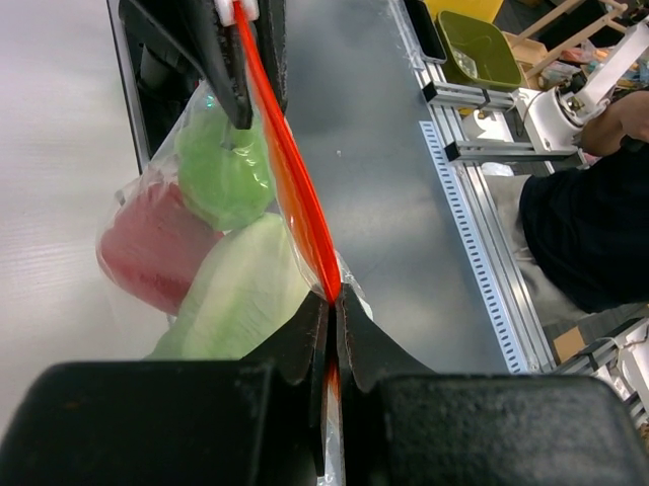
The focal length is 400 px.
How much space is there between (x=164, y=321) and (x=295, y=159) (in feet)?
1.03

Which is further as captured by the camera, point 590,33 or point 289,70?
point 590,33

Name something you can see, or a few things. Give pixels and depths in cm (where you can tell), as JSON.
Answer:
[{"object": "green cucumber", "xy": [228, 167]}, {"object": "zip strip", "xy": [304, 213], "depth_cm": 12.7}, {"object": "pale-green cabbage", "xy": [248, 299], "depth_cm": 20.9}, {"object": "red pepper", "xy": [152, 248]}]

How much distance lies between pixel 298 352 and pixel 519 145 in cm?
84.3

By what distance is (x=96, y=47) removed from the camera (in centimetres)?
44.1

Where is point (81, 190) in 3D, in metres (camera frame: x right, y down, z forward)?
(-0.244, -0.052, 0.387)

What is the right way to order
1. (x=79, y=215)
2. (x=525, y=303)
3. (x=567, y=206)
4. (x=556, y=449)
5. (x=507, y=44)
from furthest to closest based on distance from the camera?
1. (x=507, y=44)
2. (x=567, y=206)
3. (x=525, y=303)
4. (x=79, y=215)
5. (x=556, y=449)

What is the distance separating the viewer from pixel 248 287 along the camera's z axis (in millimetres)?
210

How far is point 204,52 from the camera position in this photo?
13.1 cm

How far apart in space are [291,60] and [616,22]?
2.71 m

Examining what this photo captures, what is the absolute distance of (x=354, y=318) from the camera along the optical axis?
0.11 m

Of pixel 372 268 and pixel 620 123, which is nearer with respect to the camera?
pixel 372 268

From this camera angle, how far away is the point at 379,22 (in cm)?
74.0

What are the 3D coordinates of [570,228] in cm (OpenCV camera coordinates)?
(55.0, -3.6, 89.8)

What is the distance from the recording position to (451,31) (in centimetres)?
137.4

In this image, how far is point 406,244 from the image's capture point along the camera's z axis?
1.937 ft

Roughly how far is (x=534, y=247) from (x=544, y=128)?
291mm

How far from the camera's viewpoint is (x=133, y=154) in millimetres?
423
